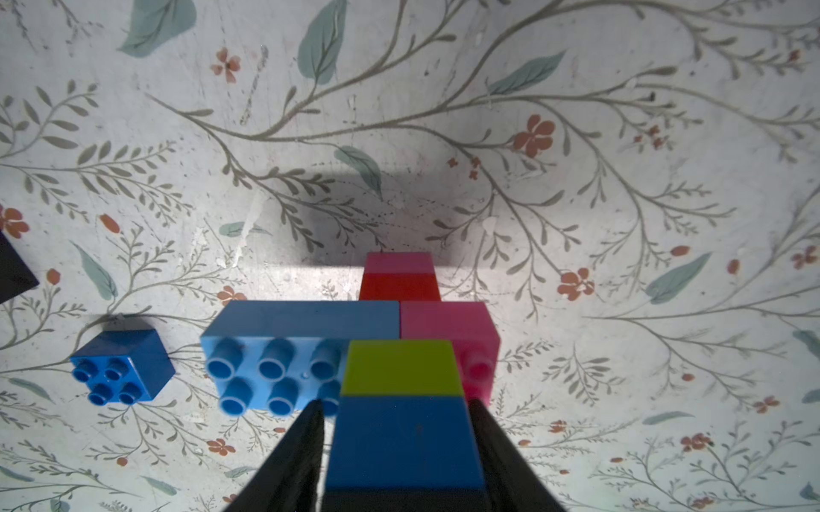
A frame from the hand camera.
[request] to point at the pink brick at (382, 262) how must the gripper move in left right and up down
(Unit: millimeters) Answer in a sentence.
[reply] Shift it 8 millimeters to the left and 24 millimeters up.
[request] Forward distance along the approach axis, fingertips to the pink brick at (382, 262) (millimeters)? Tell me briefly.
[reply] About 54 millimeters along the axis.
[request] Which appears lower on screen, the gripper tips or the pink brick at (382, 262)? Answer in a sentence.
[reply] In the photo, the gripper tips appear lower than the pink brick at (382, 262).
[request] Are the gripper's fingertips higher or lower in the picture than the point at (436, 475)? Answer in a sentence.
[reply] The gripper's fingertips are higher in the picture.
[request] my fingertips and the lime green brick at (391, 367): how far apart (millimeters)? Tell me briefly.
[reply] Around 27 millimeters to the lime green brick at (391, 367).
